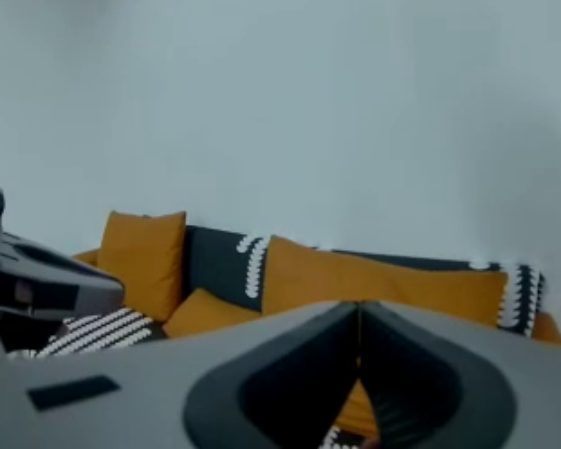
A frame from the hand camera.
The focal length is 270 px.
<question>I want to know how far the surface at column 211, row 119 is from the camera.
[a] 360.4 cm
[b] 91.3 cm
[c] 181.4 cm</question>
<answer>b</answer>
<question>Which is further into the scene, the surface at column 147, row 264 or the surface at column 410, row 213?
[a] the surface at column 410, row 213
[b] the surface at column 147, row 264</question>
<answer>b</answer>
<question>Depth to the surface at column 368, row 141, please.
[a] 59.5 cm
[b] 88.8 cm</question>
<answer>a</answer>
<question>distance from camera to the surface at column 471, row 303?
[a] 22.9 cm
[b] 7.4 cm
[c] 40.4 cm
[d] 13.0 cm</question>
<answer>c</answer>
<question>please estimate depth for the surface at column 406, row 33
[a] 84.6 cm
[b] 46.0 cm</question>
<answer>b</answer>
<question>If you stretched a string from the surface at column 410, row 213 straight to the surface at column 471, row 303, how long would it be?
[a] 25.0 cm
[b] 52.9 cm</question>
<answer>a</answer>
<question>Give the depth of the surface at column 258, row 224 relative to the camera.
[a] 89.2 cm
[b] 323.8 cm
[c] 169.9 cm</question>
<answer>a</answer>
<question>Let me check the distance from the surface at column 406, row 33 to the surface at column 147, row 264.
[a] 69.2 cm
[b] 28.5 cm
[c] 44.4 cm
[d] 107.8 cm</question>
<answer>d</answer>
